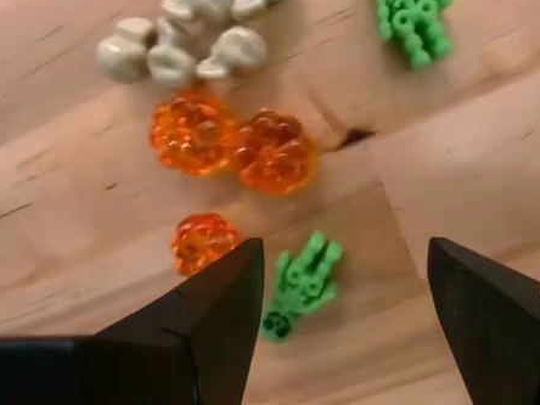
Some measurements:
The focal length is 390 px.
- State whether the tiny green trinket seen at 305,288 appears left or right of the gripper. Tell me briefly.
- Looks like left.
- According to the camera on the gripper, do we move up or down to point at the tiny green trinket seen at 305,288? Answer in a sentence.
- Shift down, then it points at the tiny green trinket seen at 305,288.
